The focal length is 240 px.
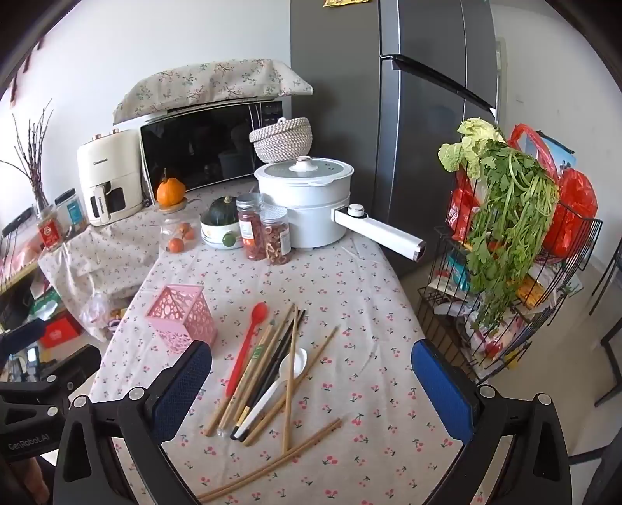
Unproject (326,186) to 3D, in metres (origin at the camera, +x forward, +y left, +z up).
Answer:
(0.467, -0.028, 0.178)

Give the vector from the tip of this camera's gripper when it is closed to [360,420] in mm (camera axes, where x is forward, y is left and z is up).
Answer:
(132, -59, -151)

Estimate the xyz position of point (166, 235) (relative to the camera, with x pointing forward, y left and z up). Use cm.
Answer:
(54.8, 39.0, 10.2)

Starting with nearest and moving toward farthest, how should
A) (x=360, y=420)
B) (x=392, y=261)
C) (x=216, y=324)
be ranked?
(x=360, y=420)
(x=216, y=324)
(x=392, y=261)

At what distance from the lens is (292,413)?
0.275 meters

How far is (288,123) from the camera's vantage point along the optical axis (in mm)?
501

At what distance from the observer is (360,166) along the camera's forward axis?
697 millimetres

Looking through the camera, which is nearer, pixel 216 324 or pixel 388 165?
pixel 216 324

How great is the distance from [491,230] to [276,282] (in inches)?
15.60

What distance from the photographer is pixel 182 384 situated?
0.246ft

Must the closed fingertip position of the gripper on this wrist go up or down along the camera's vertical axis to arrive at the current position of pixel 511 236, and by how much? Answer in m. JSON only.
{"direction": "up", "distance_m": 0.084}

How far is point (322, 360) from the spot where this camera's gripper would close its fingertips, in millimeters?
235

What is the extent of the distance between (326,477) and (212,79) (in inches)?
33.84

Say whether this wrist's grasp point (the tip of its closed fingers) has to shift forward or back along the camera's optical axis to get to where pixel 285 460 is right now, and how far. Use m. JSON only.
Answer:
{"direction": "forward", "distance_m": 0.087}

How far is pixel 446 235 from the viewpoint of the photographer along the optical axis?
0.449 m

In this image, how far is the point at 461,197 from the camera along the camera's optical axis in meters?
0.393

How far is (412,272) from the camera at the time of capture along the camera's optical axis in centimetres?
96.9

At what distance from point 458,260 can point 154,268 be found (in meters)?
0.718

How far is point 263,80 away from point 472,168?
0.607 metres

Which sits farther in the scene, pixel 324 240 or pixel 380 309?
pixel 324 240

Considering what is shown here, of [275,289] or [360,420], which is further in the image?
[275,289]

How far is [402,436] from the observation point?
234 millimetres

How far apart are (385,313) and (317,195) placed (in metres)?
0.270

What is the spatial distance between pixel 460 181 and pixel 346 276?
31.2cm

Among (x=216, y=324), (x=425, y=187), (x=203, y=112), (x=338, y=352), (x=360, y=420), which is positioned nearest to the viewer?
(x=360, y=420)

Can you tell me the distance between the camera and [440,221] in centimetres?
89.8

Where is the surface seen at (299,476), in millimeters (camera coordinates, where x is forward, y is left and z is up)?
(201, 16, -232)
